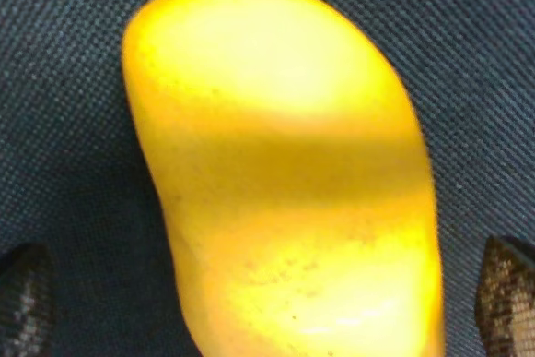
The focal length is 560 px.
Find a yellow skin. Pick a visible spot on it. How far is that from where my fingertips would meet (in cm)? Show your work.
Where the fingertips would meet: pixel (261, 276), depth ≈ 12.0 cm
Yellow skin: pixel (279, 133), depth ≈ 9.9 cm
Ahead = object depth - fingertip depth = 9.9 - 12.0 = -2.1 cm
Right of the fingertips ≈ 0.3 cm
Down from the fingertips ≈ -3.0 cm
Distance = √(ahead² + right² + down²) = √((-2.1)² + 0.3² + (-3.0)²) = 3.7 cm
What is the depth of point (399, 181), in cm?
10.6
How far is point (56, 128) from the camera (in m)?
0.144
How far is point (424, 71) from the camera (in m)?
0.146
